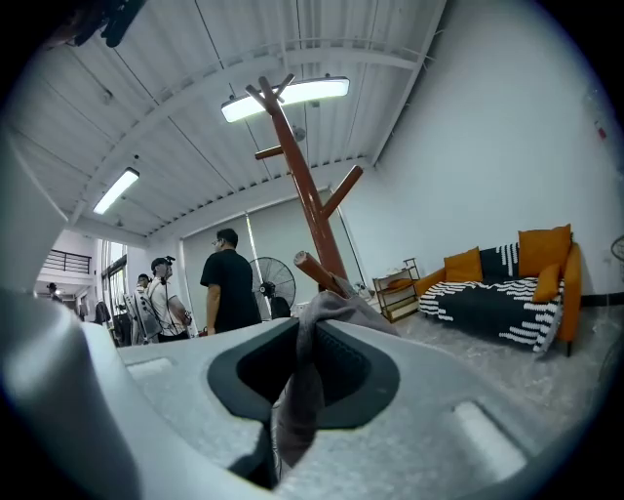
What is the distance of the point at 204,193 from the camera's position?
7.417 ft

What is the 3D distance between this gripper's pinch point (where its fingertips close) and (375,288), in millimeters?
2424

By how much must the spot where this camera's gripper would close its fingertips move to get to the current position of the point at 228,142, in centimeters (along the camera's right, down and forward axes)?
(-107.0, -144.2, 142.2)

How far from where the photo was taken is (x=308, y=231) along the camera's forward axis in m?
2.67

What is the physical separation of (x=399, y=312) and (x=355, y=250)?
1.23 m

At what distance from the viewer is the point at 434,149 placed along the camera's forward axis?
4.393 ft

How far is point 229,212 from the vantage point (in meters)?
2.60

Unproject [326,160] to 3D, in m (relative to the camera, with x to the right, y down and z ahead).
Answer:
(0.278, -1.636, 2.500)

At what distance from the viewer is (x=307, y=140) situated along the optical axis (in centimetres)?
192.9

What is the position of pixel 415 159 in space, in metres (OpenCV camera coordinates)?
(1.534, -1.303, 1.700)

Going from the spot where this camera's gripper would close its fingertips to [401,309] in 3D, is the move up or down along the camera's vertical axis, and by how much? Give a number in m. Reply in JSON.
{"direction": "down", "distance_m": 0.848}

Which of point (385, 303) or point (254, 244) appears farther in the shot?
point (254, 244)

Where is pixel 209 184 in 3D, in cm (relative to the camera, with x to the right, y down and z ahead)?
(-173.3, -109.4, 209.5)

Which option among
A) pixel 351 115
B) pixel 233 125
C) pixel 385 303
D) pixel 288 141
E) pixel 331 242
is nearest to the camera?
pixel 331 242

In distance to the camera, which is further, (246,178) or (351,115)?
(246,178)

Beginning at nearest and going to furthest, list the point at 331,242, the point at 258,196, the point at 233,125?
the point at 331,242 < the point at 233,125 < the point at 258,196

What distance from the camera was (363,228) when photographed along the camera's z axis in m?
2.49

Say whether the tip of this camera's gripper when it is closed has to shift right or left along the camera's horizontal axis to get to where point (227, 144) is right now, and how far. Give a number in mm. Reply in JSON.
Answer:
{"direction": "left", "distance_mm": 1096}

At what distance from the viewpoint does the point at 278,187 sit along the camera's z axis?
8.606 ft

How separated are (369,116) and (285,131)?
2.39 m

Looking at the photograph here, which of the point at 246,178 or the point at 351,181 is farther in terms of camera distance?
the point at 246,178

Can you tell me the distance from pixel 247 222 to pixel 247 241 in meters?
0.40

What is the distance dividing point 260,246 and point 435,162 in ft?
10.01

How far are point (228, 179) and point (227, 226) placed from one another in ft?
3.18

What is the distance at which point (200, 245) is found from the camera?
2708 millimetres

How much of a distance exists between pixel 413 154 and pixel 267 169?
2340 mm

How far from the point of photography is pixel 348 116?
5.381ft
